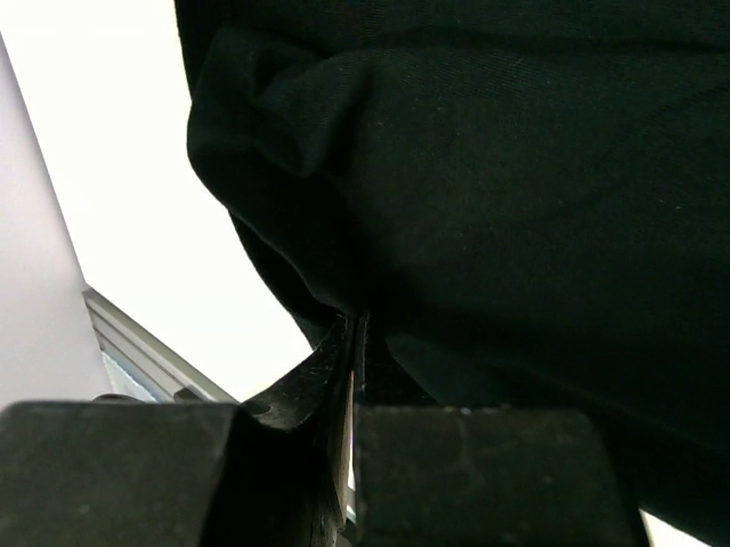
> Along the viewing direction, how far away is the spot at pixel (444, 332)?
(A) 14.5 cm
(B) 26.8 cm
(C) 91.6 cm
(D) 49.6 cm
A
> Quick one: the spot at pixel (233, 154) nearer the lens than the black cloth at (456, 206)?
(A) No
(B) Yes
A
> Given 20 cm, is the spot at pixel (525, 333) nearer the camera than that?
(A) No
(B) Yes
B
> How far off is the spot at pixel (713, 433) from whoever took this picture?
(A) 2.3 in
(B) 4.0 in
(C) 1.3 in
B
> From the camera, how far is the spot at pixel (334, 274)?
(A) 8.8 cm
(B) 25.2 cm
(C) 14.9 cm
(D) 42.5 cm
C
